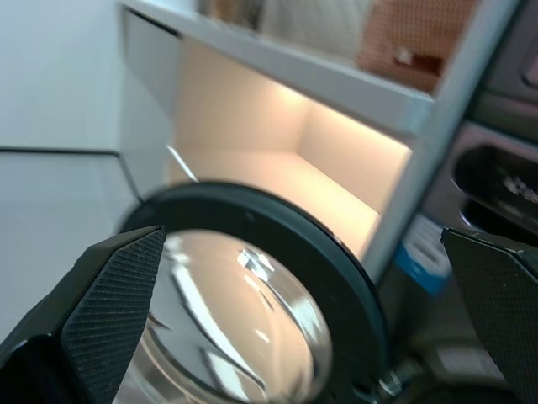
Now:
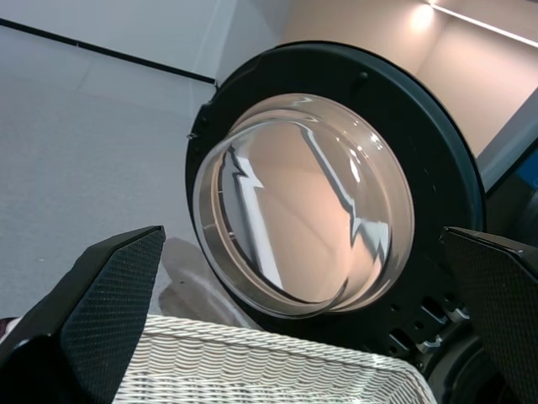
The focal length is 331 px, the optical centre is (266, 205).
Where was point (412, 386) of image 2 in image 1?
out of view
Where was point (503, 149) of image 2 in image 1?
[380, 245]
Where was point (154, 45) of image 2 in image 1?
[41, 131]
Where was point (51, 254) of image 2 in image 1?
out of view
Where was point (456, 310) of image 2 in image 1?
[382, 386]
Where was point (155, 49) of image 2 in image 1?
[43, 134]
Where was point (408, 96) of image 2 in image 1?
[293, 232]
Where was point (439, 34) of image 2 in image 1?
hidden
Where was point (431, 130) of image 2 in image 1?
[319, 257]
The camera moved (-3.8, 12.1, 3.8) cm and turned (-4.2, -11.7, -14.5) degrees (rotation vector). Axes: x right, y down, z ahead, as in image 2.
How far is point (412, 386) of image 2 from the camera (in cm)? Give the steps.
In image 1: out of view, so can't triangulate
Estimated depth: about 39.3 cm
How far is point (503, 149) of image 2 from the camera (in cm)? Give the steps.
In image 1: (380, 245)
Lens distortion: small
Without the rotation = (380, 245) rotated by (4.2, 11.7, 14.5) degrees = (448, 262)
Disparity in y = 262 - 149 = 113 px
Pixels from centre = 262 - 205 = 57 px
Depth = (focal length * move down - pixels from centre * move ahead) / disparity = (331 * 12.1 - 57 * 3.8) / 113 = (4005.1 - 216.6) / 113 = 3788.5 / 113 = 33.5 cm
